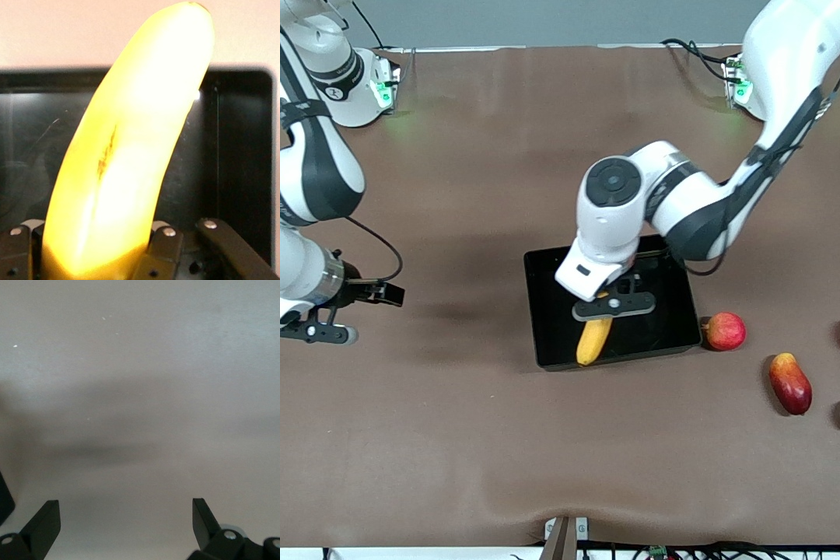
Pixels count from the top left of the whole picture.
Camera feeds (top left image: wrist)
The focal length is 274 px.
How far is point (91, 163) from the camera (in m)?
0.098
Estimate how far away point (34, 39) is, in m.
0.315
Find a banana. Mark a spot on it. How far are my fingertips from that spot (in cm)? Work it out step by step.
Where the fingertips would meet: at (98, 217), depth ≈ 16.4 cm
Banana: at (128, 146), depth ≈ 9.9 cm
Forward = object depth - fingertip depth = 9.9 - 16.4 = -6.5 cm
Right of the fingertips ≈ 1.5 cm
Down from the fingertips ≈ -5.0 cm
Total distance = sqrt(forward^2 + right^2 + down^2) = sqrt((-6.5)^2 + 1.5^2 + (-5.0)^2) = 8.3 cm
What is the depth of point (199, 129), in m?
0.315
